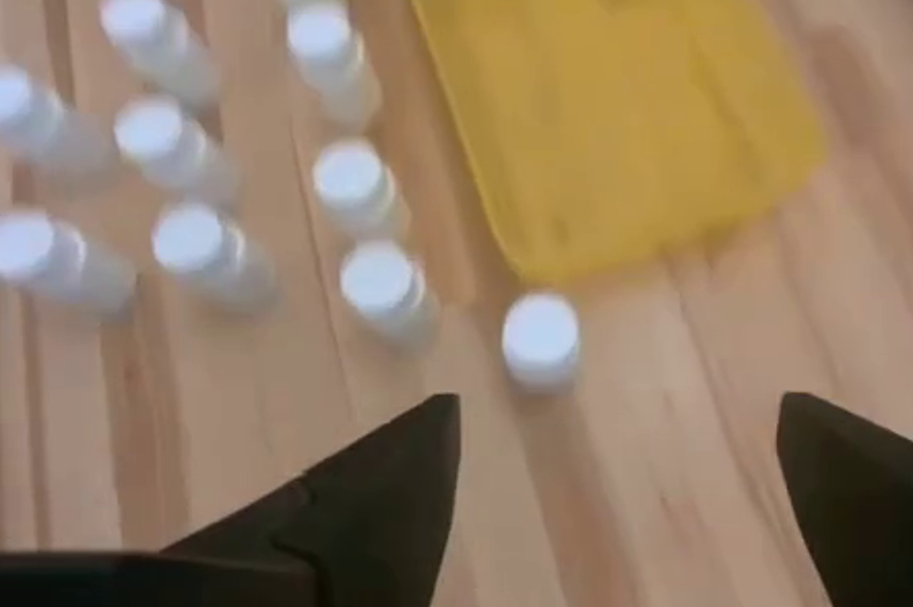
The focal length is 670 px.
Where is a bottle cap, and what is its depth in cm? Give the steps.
Pixel: (191, 238)
Edges: (153, 241), (228, 241)
Span in the image = 228 - 153 = 75 px
Real span ≈ 3.6 cm
Depth = focal length · real span / span in the image = 670 · 3.6 / 75 = 32.2 cm
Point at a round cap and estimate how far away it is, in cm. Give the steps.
Pixel: (379, 271)
Edges: (351, 251), (403, 304)
Span in the image = √((403 - 351)² + (304 - 251)²) = 74 px
Real span ≈ 3.8 cm
Depth = focal length · real span / span in the image = 670 · 3.8 / 74 = 34.4 cm
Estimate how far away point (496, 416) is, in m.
0.378
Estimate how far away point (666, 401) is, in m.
0.380
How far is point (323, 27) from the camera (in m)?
0.366
